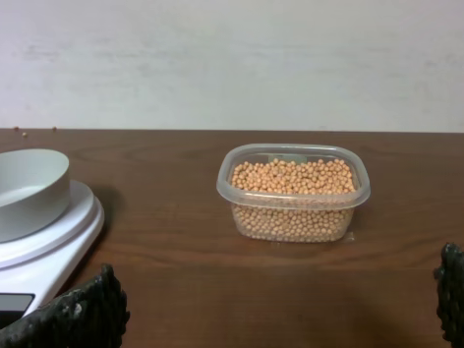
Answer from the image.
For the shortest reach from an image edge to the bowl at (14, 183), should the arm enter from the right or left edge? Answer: left
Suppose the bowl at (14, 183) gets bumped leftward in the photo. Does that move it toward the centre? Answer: no
